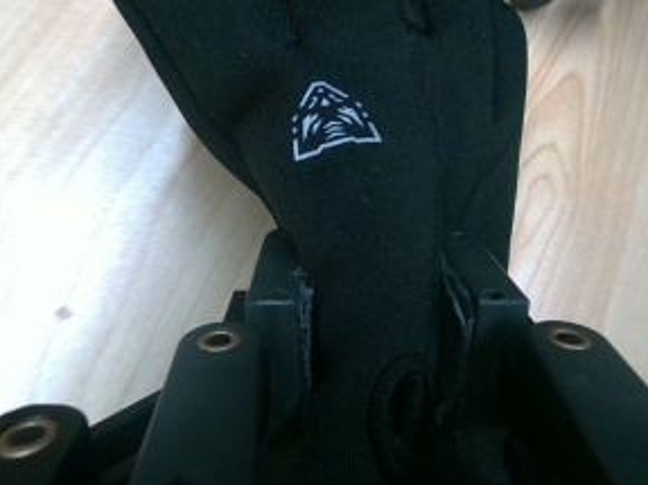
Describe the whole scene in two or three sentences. A black fabric item that looks like a glove lies over a light wood-grain surface, with a pale printed emblem on it. Black gripper jaws with brass-colored ringed holes reach in from the bottom of the view, one on each side of the fabric.
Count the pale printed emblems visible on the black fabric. One
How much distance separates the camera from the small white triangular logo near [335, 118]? Around 9.5 cm.
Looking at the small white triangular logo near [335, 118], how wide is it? Around 1.5 cm.
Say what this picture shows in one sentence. It shows a robot gripper's black jaws on either side of a dark, glove-like fabric item above a light wooden surface.
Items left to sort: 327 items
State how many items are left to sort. 327 items
